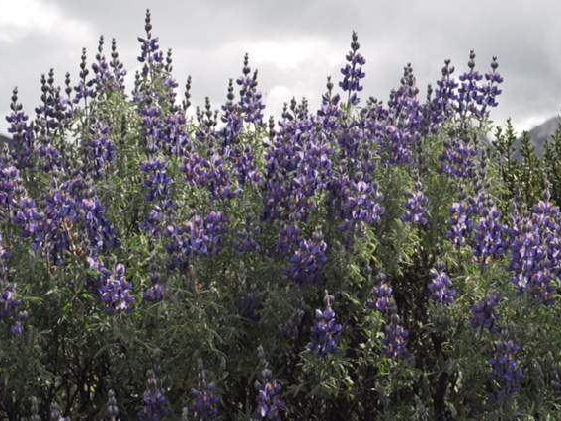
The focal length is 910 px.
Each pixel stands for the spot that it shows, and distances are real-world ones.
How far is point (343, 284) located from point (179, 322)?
0.97 m

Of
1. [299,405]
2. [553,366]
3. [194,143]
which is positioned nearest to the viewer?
[553,366]

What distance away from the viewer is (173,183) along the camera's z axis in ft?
19.4

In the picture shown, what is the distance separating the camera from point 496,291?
5.06 m

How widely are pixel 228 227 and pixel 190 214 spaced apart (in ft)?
0.84

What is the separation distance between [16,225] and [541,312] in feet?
10.6

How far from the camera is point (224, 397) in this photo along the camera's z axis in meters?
5.54

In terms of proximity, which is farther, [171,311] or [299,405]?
[299,405]

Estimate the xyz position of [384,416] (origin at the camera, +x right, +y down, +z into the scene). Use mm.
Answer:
(579, 1144, 5061)

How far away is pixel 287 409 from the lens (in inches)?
220

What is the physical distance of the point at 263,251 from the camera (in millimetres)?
5409

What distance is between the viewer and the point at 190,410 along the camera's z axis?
475 centimetres

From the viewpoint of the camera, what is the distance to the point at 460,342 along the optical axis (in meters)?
5.06

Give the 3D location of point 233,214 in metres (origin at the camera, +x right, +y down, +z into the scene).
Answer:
(-0.29, 0.03, 5.53)

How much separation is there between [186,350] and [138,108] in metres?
2.89

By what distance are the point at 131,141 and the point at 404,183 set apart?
2075mm

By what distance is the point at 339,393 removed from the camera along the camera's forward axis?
5625 millimetres

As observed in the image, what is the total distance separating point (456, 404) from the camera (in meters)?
5.34

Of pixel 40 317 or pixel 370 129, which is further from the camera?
pixel 370 129

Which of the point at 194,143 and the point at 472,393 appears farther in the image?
the point at 194,143

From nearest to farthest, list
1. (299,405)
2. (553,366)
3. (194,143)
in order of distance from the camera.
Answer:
1. (553,366)
2. (299,405)
3. (194,143)

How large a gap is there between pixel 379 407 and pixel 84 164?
2.37 meters

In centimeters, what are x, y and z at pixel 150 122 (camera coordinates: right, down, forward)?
(-89, -60, 620)
